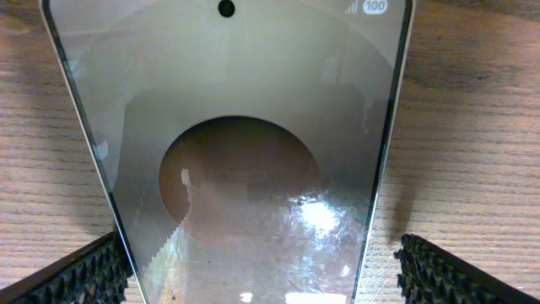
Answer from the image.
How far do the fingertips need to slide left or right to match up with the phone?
Best guess: 0.8cm left.

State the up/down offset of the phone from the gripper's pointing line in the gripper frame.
It's 5.6cm up.

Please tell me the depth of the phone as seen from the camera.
Roughly 6.5cm from the viewpoint.

